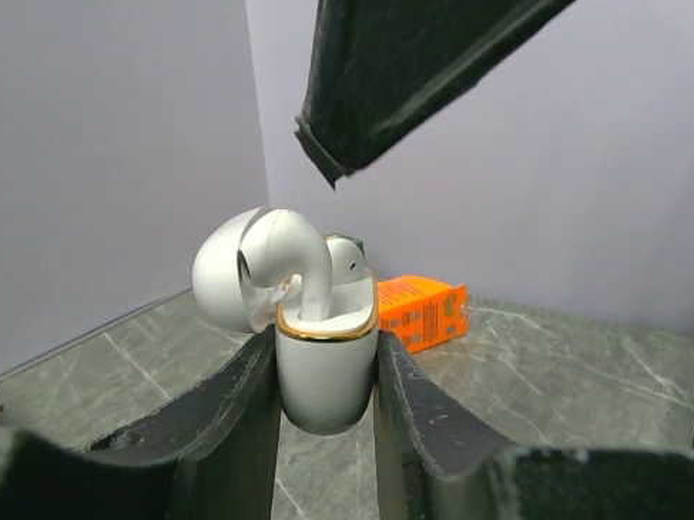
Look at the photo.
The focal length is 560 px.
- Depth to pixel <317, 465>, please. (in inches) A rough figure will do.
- I'd say 20 in.
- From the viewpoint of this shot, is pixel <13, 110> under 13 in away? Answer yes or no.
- no
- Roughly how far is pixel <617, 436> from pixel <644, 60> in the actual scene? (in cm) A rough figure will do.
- Close to 41 cm.
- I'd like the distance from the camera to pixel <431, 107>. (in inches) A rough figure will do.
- I'd estimate 4 in.
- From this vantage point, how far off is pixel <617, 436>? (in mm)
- Looks like 498 mm.
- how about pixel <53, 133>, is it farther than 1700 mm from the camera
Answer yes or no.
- no
